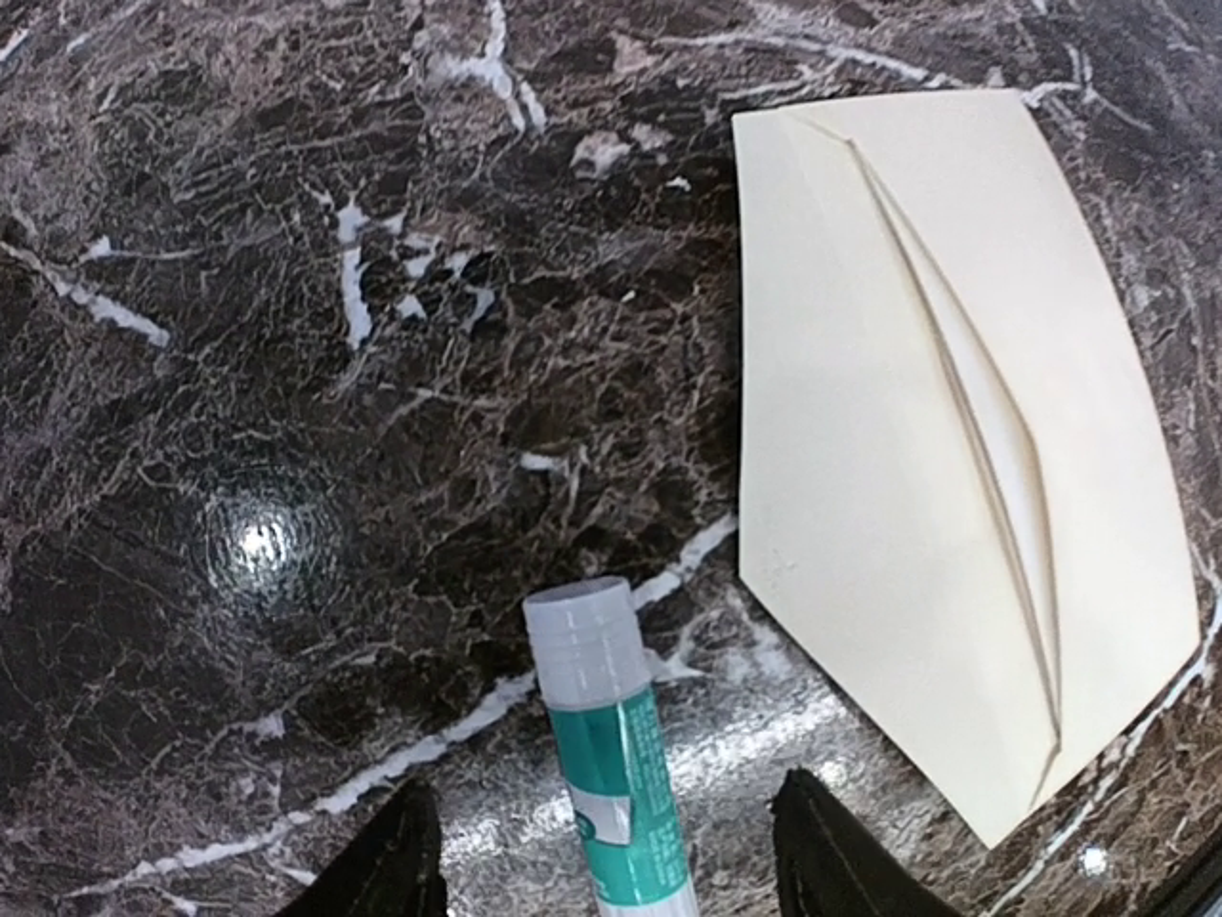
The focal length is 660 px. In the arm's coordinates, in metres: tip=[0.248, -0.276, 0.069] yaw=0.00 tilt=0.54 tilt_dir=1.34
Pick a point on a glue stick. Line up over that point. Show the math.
Glue stick: at (608, 746)
Where the gripper would land: (587, 743)
Offset right in the picture: about 0.004 m
Offset up in the picture: about 0.000 m
Picture right, in the arm's axes = (cos(yaw), sin(yaw)) = (cos(0.00), sin(0.00)) = (1.000, 0.000)
Picture up, in the arm's axes = (-sin(yaw), cos(yaw)) = (0.000, 1.000)
Move = offset right * picture right + offset up * picture up = 0.004 * (1.000, 0.000) + 0.000 * (0.000, 1.000) = (0.004, 0.000) m
Goal = tip + move = (0.248, -0.276) + (0.004, 0.000) = (0.252, -0.276) m
Length of the move = sqrt(0.004^2 + 0.000^2) = 0.004 m
Lined up before moving (within 0.02 m)? 0.004 < 0.02, so yes
